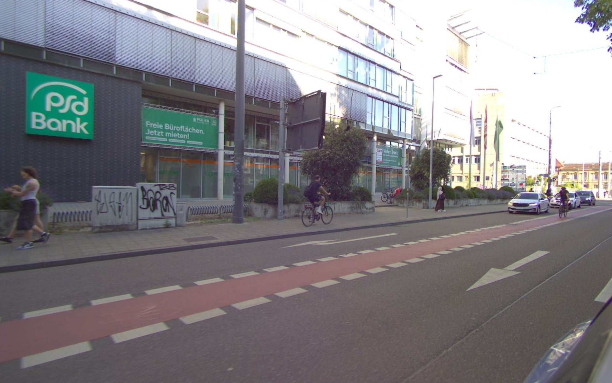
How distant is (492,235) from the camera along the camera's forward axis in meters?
10.7

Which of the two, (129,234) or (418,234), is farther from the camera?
(418,234)

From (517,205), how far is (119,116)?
24.8 m

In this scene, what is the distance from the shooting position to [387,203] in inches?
889

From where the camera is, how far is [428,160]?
23601 mm

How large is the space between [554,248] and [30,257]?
12.1 metres

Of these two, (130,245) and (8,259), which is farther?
(130,245)

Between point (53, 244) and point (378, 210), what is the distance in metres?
14.6

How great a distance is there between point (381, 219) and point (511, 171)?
1263 inches

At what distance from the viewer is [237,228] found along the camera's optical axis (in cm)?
1063

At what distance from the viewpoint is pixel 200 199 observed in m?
19.3

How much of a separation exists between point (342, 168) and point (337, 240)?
8.01 meters

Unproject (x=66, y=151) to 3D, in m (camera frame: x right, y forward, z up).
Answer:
(-11.36, 15.13, 1.81)

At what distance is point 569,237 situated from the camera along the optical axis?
10212mm

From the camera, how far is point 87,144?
1565 centimetres

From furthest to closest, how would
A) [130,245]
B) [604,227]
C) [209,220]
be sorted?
[604,227] > [209,220] > [130,245]

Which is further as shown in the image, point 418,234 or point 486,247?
point 418,234

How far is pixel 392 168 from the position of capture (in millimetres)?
36745

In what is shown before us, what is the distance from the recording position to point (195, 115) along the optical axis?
64.9ft

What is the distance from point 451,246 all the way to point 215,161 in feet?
55.8

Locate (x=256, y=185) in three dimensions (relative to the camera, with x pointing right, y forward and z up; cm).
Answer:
(-214, 1389, 25)

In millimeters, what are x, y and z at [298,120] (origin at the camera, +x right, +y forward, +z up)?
(-313, 13331, 2862)

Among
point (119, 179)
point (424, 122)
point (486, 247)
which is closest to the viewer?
point (486, 247)
